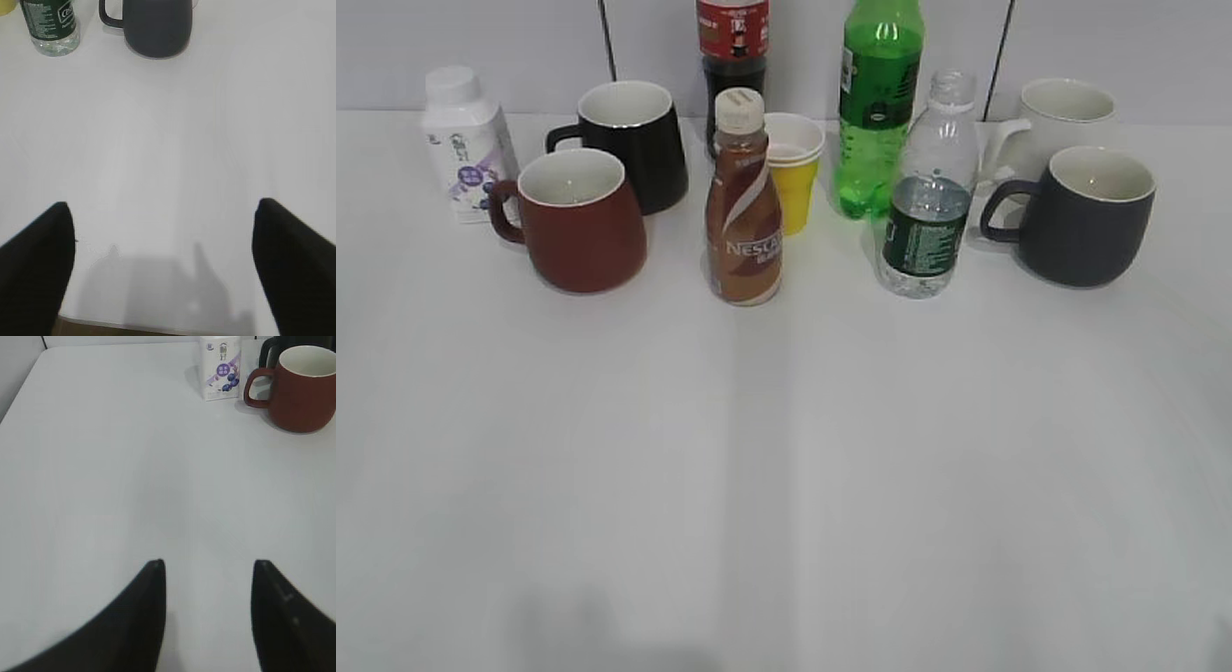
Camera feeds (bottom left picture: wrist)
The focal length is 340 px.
Where does the red cup near [305, 388] sit relative to the end effector, in its frame, along all three axes?
1: left 11.9 centimetres, up 4.3 centimetres and forward 32.6 centimetres 2: left 11.9 centimetres, down 4.3 centimetres and forward 32.6 centimetres 3: right 11.9 centimetres, down 4.3 centimetres and forward 32.6 centimetres 4: right 11.9 centimetres, up 4.3 centimetres and forward 32.6 centimetres
4: right 11.9 centimetres, up 4.3 centimetres and forward 32.6 centimetres

